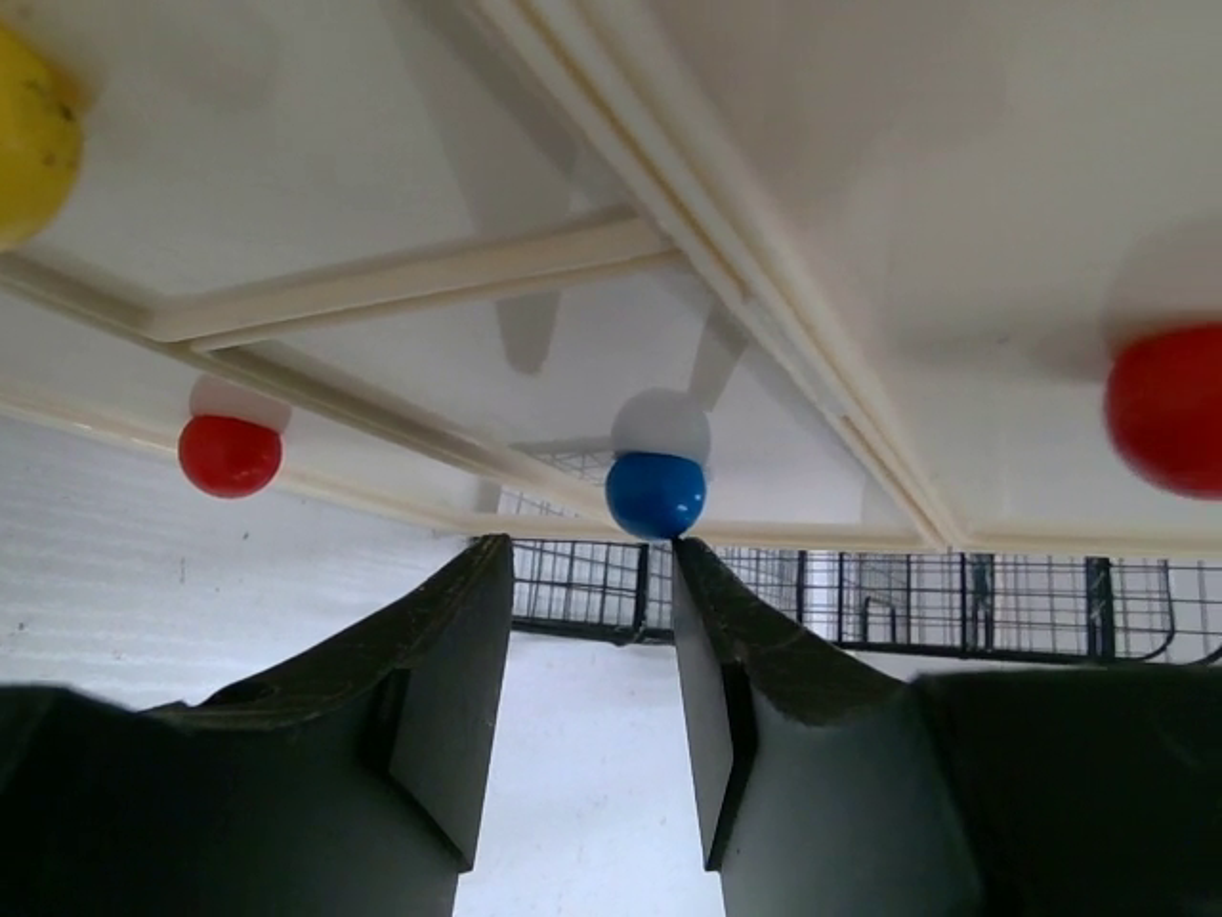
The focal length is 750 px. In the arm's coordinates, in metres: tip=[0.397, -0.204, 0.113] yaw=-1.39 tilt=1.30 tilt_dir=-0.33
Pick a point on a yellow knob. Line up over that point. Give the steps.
Yellow knob: at (41, 128)
Where the gripper would land: (262, 552)
Error right in the picture: about -0.105 m
Error up in the picture: about 0.029 m
Picture right, in the arm's axes = (cos(yaw), sin(yaw)) = (cos(-1.39), sin(-1.39)) = (0.180, -0.984)
Picture up, in the arm's axes = (-sin(yaw), cos(yaw)) = (0.984, 0.180)
Move = error right * picture right + error up * picture up = -0.105 * (0.180, -0.984) + 0.029 * (0.984, 0.180) = (0.010, 0.109) m
Target = tip + move = (0.397, -0.204) + (0.010, 0.109) = (0.407, -0.095) m
Distance to move = sqrt(0.010^2 + 0.109^2) = 0.109 m
Lined up already (within 0.02 m)? 0.109 >= 0.02, so no
